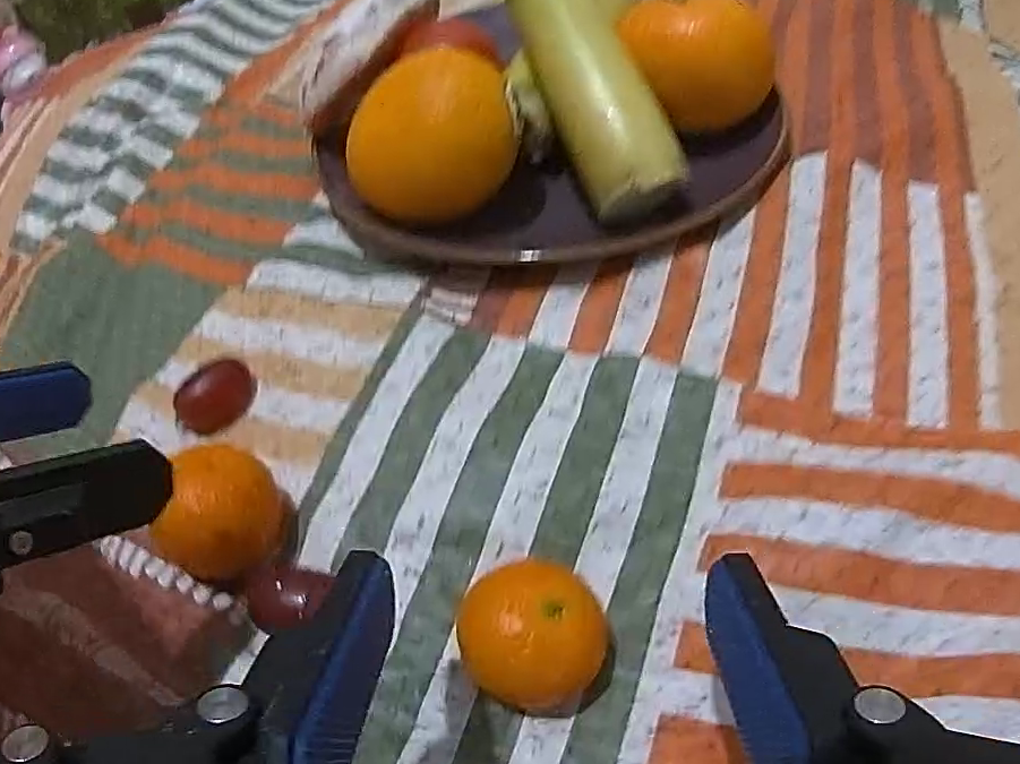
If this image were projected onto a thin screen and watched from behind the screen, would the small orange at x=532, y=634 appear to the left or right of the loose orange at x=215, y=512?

Left

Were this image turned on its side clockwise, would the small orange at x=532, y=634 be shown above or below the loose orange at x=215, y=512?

Below

